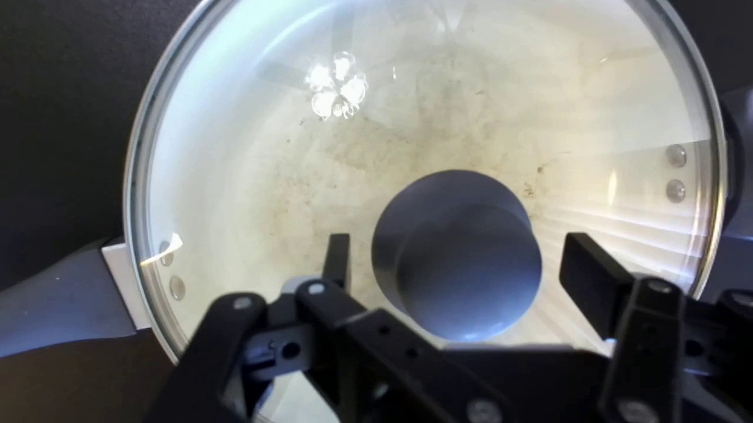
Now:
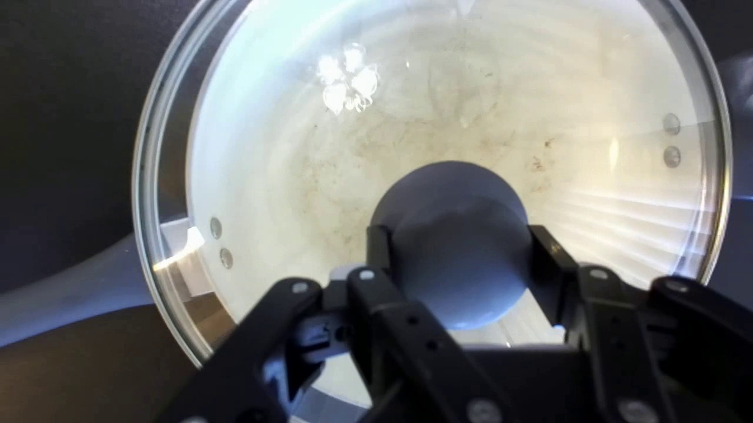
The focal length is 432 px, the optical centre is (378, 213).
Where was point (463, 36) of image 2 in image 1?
[454, 50]
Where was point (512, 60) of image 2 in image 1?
[504, 77]
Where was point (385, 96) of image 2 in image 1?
[372, 107]
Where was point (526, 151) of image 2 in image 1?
[516, 172]
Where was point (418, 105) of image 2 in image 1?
[405, 120]
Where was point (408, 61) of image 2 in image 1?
[396, 74]
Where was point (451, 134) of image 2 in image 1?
[439, 151]
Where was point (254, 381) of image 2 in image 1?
on the gripper
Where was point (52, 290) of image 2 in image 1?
out of view
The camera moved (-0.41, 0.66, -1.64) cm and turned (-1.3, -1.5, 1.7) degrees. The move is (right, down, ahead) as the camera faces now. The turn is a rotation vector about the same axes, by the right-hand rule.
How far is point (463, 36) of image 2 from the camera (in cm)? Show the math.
Match in image 1: (454, 50)
Lens distortion: small
Corrected for the turn = (454, 50) rotated by (1.3, 1.5, -1.7) degrees = (461, 35)
Parallax in x = 461 - 463 = -2 px, too small to triangulate
Depth ~ 26.7 cm
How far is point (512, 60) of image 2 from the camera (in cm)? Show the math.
Match in image 1: (504, 77)
Lens distortion: small
Corrected for the turn = (504, 77) rotated by (1.3, 1.5, -1.7) degrees = (513, 61)
Parallax in x = 513 - 512 = 1 px, too small to triangulate
Depth ~ 27.1 cm
